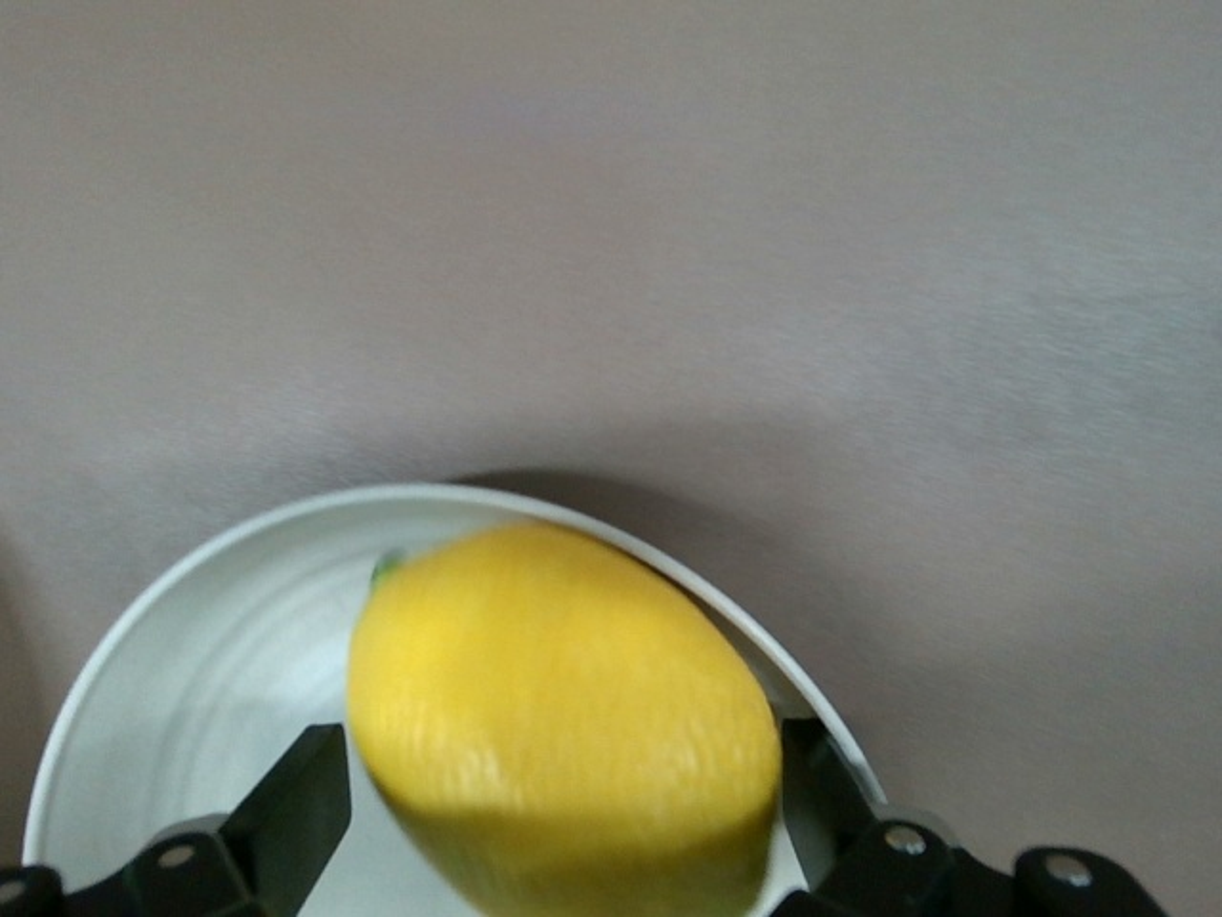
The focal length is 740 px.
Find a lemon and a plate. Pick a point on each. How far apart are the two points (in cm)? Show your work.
Lemon: pixel (566, 736), depth ≈ 11.9 cm
Plate: pixel (226, 658), depth ≈ 17.0 cm
Gap in the image plane ≈ 8.2 cm
Depth gap = 17.0 − 11.9 = 5.1 cm
Total distance = √(gap in the image plane² + depth gap²) = √(8.2² + 5.1²) = 9.7 cm
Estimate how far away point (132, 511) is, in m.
0.187
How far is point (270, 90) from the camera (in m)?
0.175
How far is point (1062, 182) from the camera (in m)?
0.144
